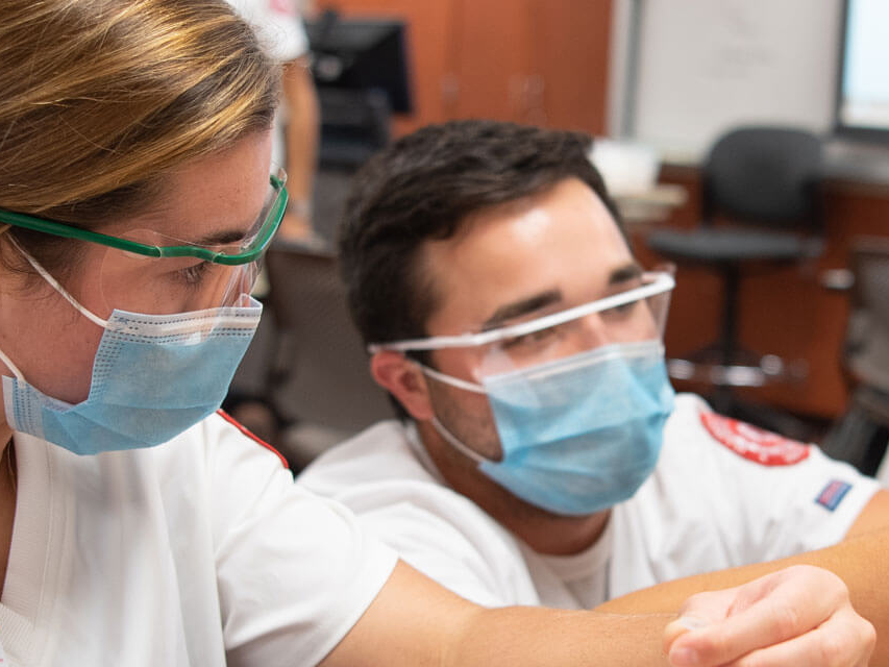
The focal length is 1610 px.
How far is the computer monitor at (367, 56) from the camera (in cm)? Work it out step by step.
Endpoints: (312, 66), (410, 66)
Actual size ≈ 26.7 cm
Size in pixels = 410 - 312 = 98 px
Depth = focal length × actual size / size in pixels = 1610 × 26.7 / 98 = 438.6 cm
